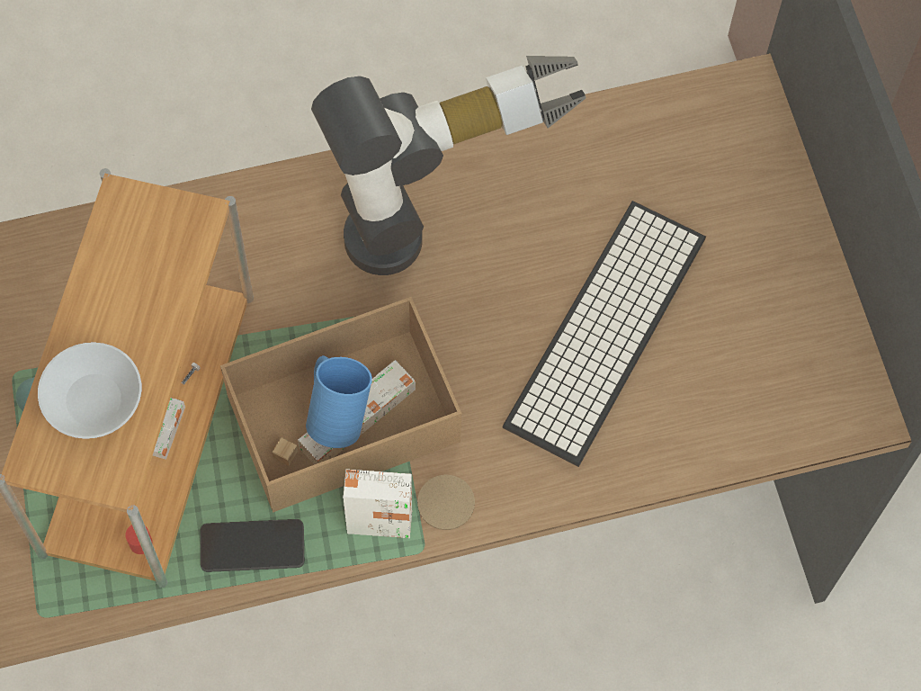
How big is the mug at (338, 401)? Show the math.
Physical size ≈ 13.2 cm
Edges: (332, 447), (345, 357)
Size in the image = √((345 - 332)² + (447 - 357)²) = 91 px
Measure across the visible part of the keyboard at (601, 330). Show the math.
Physical size ≈ 12.8 cm
Edges: (568, 312), (641, 353)
Size in the image = √((641 - 568)² + (353 - 312)²) = 84 px
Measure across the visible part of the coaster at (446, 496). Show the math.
Physical size ≈ 8.2 cm
Edges: (446, 475), (446, 529)
Size in the image = 529 - 475 = 54 px
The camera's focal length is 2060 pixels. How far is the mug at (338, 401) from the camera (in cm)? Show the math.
Depth = focal length × physical size / size in the image = 2060 × 13.2 / 91 = 298.8 cm
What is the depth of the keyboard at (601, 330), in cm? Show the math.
Depth = focal length × physical size / size in the image = 2060 × 12.8 / 84 = 313.9 cm
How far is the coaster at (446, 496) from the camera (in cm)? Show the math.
Depth = focal length × physical size / size in the image = 2060 × 8.2 / 54 = 312.8 cm
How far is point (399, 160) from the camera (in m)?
2.953
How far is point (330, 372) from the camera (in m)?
3.006
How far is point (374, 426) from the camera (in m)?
3.099
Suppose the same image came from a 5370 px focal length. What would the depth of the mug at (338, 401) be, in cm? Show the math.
Depth = focal length × physical size / size in the image = 5370 × 13.2 / 91 = 778.9 cm
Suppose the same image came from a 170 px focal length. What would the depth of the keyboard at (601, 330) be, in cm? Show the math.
Depth = focal length × physical size / size in the image = 170 × 12.8 / 84 = 25.9 cm
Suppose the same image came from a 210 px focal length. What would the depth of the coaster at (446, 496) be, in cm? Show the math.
Depth = focal length × physical size / size in the image = 210 × 8.2 / 54 = 31.9 cm
